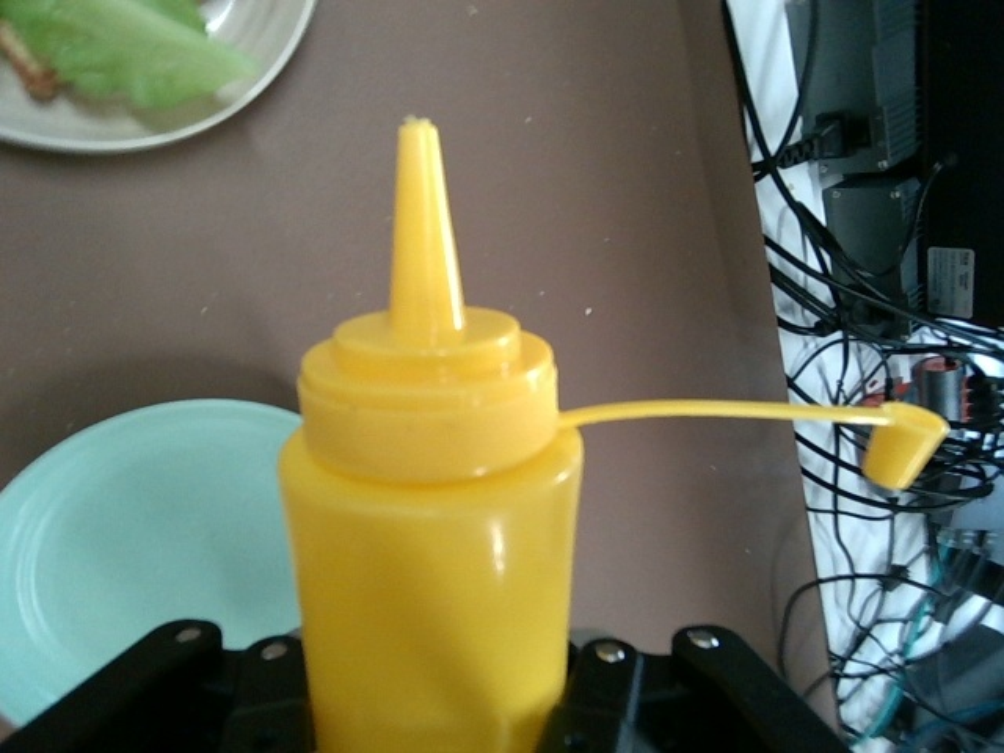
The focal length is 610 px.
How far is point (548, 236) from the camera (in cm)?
36.2
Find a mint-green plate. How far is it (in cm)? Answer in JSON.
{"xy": [145, 524], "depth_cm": 29.8}
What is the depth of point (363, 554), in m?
0.070
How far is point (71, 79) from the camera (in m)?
0.230
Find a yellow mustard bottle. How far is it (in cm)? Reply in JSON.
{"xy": [430, 471], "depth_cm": 7.0}
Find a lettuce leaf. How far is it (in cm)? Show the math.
Pixel: (145, 50)
Endpoints: (36, 54), (242, 54)
Span in pixels = 242 − 36 = 206 px
Physical span ≈ 7.6 cm
Distance = focal length × physical span ÷ span in pixels = 610 × 7.6 ÷ 206 = 22.5 cm
